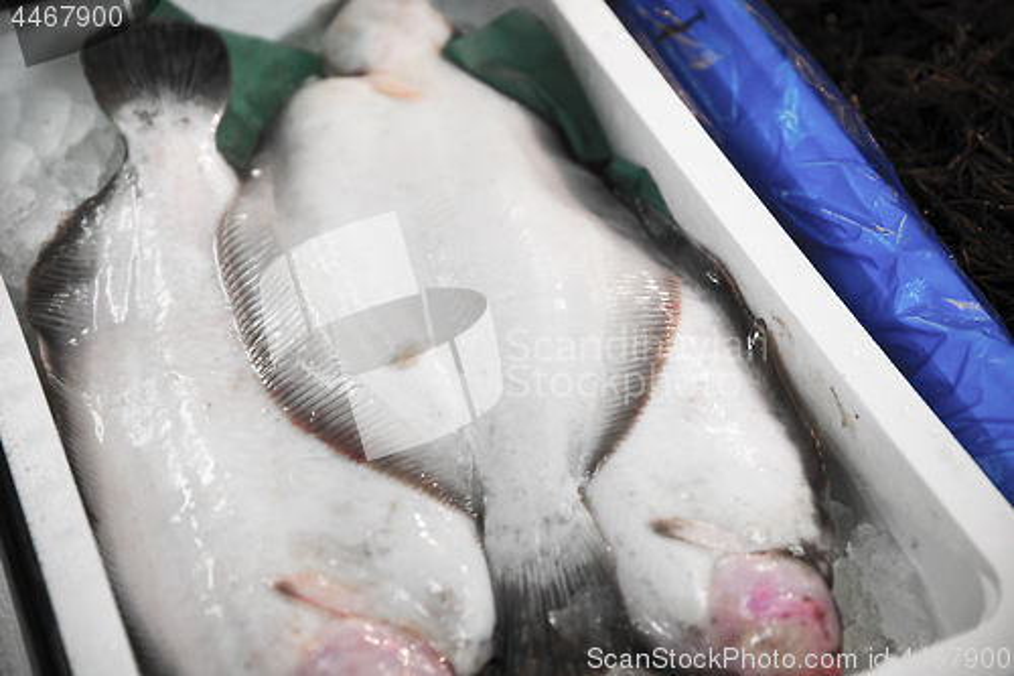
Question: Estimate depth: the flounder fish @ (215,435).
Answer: Approximately 552 millimetres.

